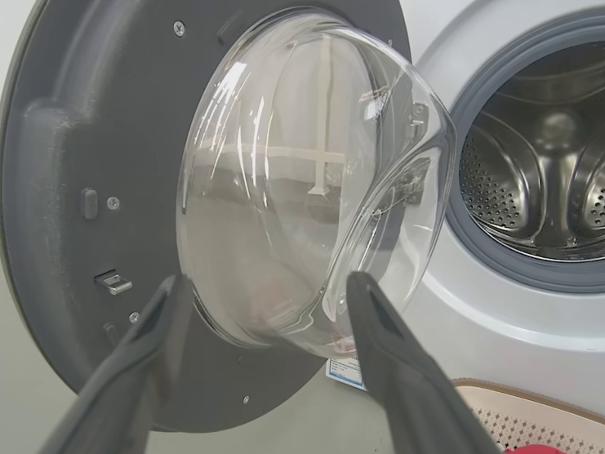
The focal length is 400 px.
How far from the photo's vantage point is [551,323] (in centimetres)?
56.3

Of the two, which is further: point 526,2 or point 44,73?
point 526,2

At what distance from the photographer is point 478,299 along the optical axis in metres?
0.602

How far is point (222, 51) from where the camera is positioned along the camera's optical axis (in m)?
0.228

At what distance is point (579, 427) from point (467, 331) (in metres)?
0.189

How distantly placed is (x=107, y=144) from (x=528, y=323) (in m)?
0.594

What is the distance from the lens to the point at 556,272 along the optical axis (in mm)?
542

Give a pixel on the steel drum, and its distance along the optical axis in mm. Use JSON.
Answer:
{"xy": [586, 164], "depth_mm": 751}

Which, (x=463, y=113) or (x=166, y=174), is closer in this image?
(x=166, y=174)

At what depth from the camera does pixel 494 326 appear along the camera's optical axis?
0.601 metres

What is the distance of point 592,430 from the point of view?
0.550m

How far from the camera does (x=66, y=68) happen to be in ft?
0.588

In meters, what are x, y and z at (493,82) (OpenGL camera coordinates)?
(0.228, 0.173, -0.498)

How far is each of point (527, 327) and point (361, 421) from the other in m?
0.292

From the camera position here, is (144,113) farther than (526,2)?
No

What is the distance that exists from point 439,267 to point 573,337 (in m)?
0.195

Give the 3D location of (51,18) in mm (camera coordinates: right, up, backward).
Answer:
(-111, 93, -169)

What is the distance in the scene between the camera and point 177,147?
220 mm

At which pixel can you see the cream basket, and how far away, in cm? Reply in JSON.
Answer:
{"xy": [602, 442], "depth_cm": 54.6}
